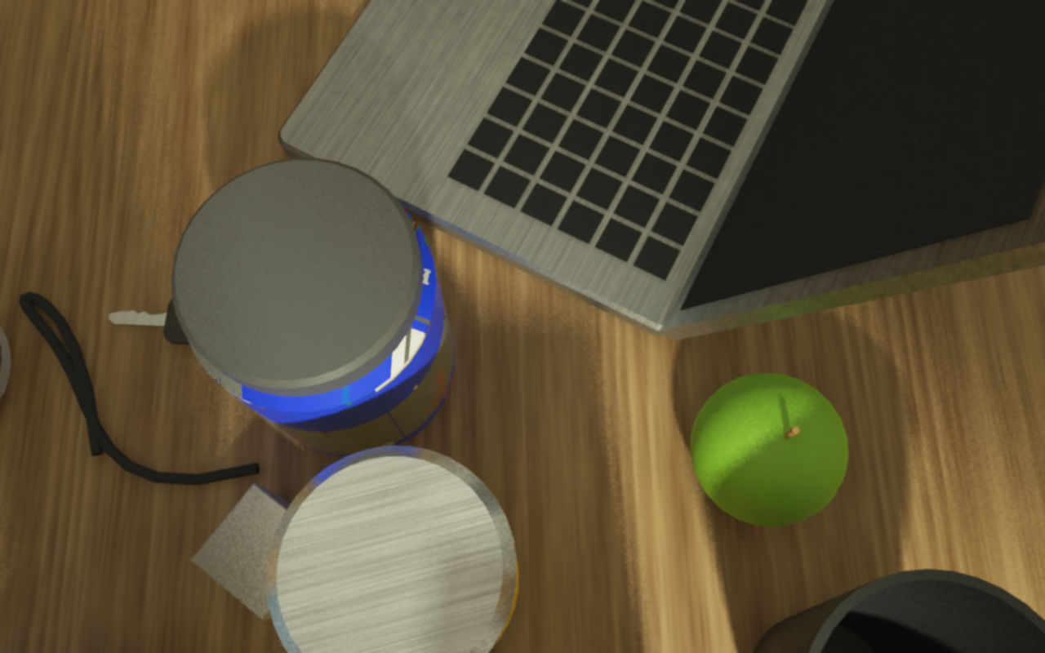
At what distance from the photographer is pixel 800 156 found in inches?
13.86

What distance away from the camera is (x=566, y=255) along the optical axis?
389 mm

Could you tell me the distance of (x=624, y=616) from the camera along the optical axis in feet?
1.157

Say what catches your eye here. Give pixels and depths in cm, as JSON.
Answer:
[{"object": "can", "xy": [393, 558], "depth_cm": 25.3}]

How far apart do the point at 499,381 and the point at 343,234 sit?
12.6 centimetres

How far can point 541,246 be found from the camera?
0.390 m

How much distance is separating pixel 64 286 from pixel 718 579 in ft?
1.045

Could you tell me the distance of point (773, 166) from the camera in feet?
1.214

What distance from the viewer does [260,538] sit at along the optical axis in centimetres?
32.7

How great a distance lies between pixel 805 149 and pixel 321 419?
21.8 centimetres

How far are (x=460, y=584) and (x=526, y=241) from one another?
181mm

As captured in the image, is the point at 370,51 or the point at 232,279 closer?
the point at 232,279

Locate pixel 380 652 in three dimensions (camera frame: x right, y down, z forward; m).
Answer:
(-0.040, 0.092, 0.245)

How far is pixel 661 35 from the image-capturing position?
42.5cm

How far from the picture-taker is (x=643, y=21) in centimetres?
42.6

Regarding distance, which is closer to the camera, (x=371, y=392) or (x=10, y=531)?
(x=371, y=392)

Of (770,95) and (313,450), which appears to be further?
(770,95)

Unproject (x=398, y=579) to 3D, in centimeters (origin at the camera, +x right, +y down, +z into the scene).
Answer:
(-3.6, 7.3, 25.2)
